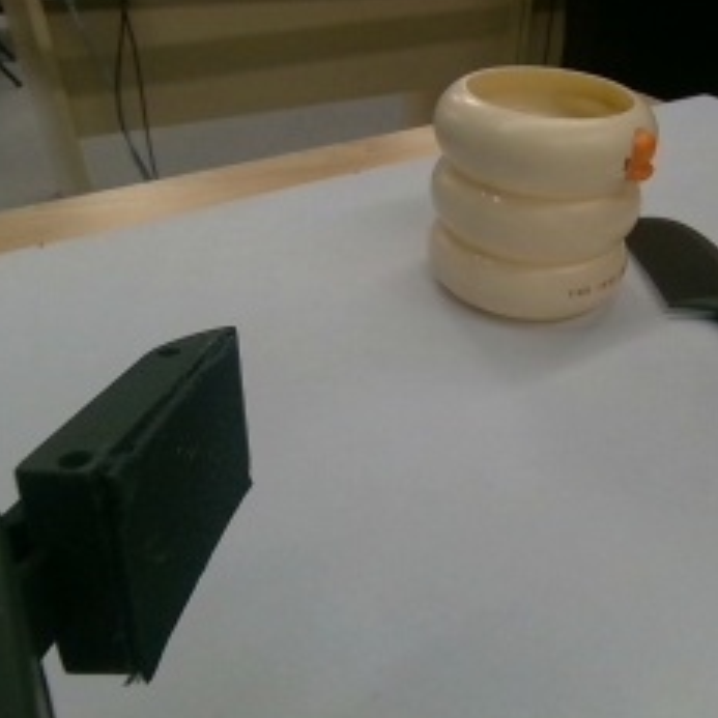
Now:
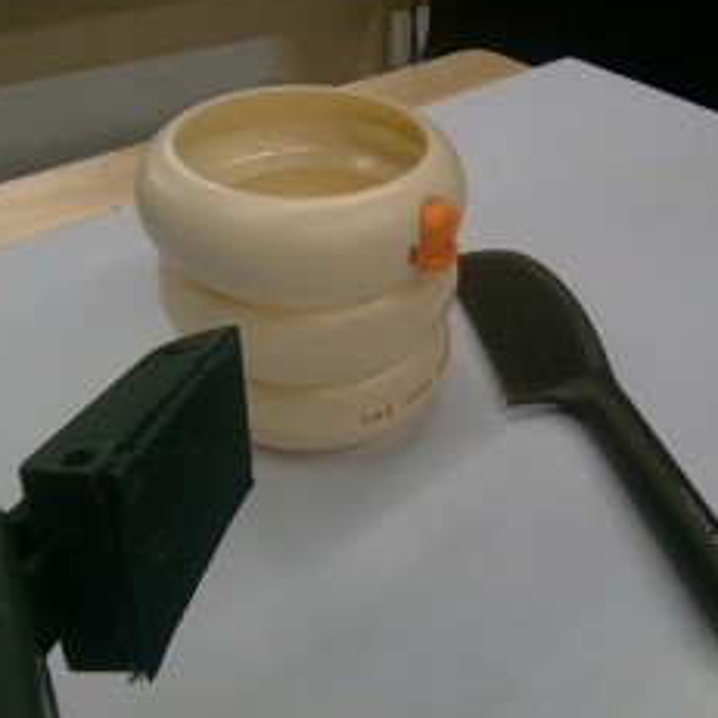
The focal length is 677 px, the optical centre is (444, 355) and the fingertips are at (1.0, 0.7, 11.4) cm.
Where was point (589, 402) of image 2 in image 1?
out of view
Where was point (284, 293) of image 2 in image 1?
[533, 183]
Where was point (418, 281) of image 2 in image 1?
[622, 191]
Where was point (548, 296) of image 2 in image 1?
[698, 247]
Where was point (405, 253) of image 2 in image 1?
[621, 162]
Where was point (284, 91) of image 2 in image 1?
[523, 70]
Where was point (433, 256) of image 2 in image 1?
[638, 168]
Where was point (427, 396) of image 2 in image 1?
[610, 291]
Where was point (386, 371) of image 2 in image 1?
[590, 261]
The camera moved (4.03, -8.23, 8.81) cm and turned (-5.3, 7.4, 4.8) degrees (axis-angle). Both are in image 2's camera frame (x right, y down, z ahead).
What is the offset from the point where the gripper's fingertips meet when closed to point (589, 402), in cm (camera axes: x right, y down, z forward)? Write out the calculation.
Same point in image 1: out of view, so can't triangulate
Depth by eye ≈ 25.9 cm
Right of the camera = (x − centre x) × depth / focal length = (589 − 444) × 25.9 / 677 = 5.5 cm
Down from the camera = (y − centre y) × depth / focal length = (402 − 355) × 25.9 / 677 = 1.8 cm
Offset = (right, down, depth) − fingertips = (5.5, 1.8, 25.9) − (1.0, 0.7, 11.4) = (4.5, 1.1, 14.5) cm
Between the fingers? no
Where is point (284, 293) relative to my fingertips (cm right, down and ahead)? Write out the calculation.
Same point in image 1: (533, 183)
Lens distortion: small
Without the rotation = (533, 183) rotated by (5.3, -7.4, -4.8) degrees = (429, 113)
Disparity in y = 113 − 293 = -180 px
Pixels from centre = 113 − 355 = -242 px
Depth = (focal length × move down − pixels from centre × move ahead) / disparity = (677 × (-8.23) − (-242) × 8.81) / (-180) = (-5571.71 − (-2132.02)) / (-180) = -3439.69 / (-180) = 19.1 cm
Right of the camera = (x − centre x) × depth / focal length = (284 − 444) × 19.1 / 677 = -4.5 cm
Down from the camera = (y − centre y) × depth / focal length = (293 − 355) × 19.1 / 677 = -1.7 cm
Offset = (right, down, depth) − fingertips = (-4.5, -1.7, 19.1) − (1.0, 0.7, 11.4) = (-5.5, -2.4, 7.7) cm
Between the fingers? no
